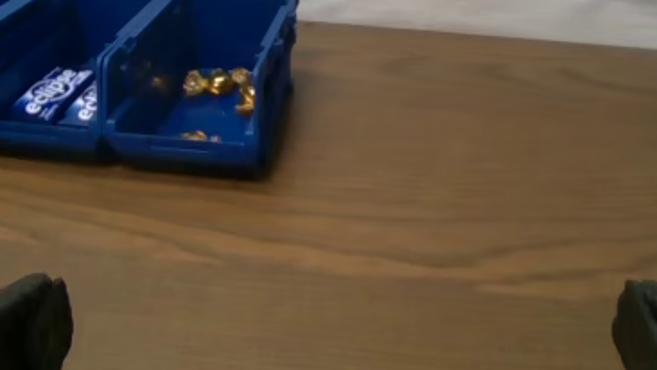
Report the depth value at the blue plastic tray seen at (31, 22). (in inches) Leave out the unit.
17.1
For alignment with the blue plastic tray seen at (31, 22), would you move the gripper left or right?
left
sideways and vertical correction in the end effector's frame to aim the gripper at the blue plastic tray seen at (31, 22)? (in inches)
9.5 left; 3.2 down
